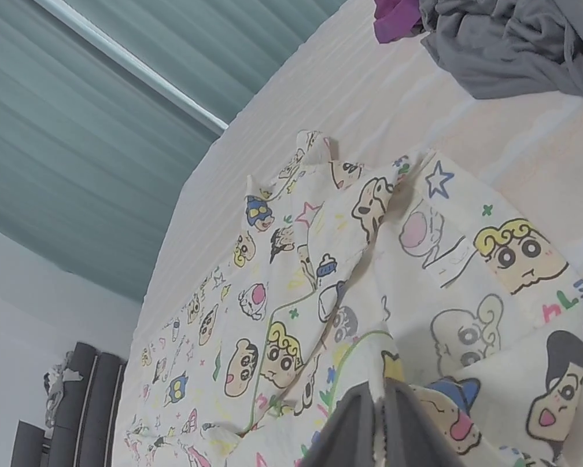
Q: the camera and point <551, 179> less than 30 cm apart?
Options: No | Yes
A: Yes
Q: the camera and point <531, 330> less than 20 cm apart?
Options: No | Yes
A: Yes
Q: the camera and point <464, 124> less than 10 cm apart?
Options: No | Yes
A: No
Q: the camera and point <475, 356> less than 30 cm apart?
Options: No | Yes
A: Yes
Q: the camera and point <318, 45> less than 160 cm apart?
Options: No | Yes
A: Yes
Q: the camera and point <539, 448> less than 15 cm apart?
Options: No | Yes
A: Yes
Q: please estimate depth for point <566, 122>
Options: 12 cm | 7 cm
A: 12 cm
